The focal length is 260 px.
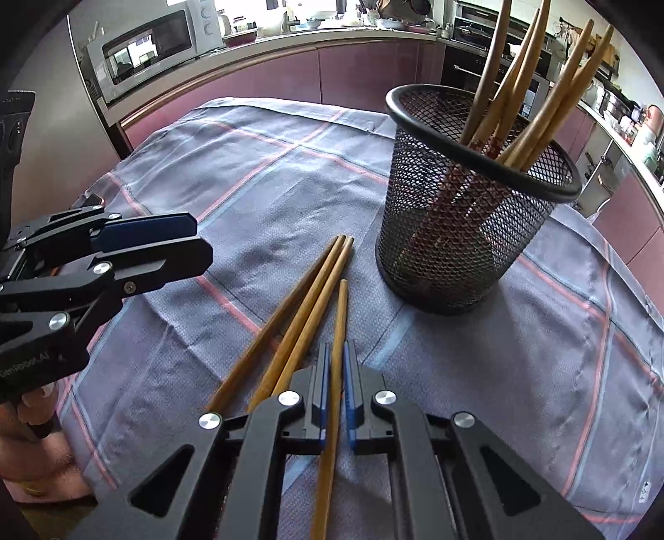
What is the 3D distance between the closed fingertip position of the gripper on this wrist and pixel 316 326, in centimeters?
2.0

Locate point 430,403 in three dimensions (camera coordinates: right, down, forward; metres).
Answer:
(0.049, 0.059, 0.114)

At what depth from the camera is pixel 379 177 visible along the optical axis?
0.196m

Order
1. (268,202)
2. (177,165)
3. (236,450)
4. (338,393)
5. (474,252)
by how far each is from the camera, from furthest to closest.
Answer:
(177,165), (268,202), (338,393), (474,252), (236,450)

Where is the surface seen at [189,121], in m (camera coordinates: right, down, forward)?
(-0.234, -0.270, 0.298)

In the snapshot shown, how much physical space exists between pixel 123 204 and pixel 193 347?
212 millimetres

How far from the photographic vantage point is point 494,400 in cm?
11.0

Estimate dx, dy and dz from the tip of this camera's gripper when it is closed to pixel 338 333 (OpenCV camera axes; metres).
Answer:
(0.001, -0.013, 0.001)

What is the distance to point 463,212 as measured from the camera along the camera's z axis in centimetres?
8.0

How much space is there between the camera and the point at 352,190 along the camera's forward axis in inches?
7.43

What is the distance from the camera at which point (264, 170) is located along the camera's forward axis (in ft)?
0.684

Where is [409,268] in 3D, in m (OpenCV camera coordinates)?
(0.039, -0.010, 0.127)

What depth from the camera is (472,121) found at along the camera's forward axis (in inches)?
3.76

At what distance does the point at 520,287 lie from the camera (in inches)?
5.63

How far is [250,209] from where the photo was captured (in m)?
0.184

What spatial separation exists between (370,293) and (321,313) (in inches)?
1.23

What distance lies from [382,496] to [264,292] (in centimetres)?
13.1

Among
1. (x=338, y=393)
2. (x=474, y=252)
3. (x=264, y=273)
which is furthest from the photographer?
(x=264, y=273)

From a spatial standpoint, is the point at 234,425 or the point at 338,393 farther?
the point at 338,393

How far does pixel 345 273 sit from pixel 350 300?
0.060ft

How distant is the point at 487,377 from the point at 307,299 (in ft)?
0.367

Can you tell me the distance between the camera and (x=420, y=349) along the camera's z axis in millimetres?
128

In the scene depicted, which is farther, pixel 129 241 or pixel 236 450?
pixel 129 241

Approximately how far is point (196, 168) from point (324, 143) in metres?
0.138

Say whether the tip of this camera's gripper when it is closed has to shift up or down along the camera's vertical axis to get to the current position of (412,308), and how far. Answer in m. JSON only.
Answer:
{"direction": "up", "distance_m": 0.025}

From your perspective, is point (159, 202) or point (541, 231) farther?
point (159, 202)

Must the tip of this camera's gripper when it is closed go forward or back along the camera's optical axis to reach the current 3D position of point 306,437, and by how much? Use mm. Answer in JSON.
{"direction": "back", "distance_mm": 62}
